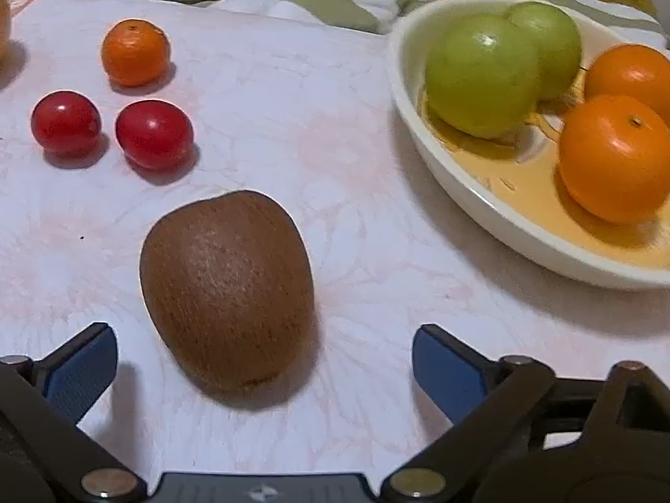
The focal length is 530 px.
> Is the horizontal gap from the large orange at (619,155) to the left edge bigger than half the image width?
Yes.
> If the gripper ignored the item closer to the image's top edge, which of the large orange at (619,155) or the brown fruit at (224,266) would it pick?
The brown fruit.
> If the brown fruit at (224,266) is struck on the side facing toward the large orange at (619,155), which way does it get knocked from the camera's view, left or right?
Left.
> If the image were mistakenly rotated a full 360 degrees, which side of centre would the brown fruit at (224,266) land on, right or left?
Left.
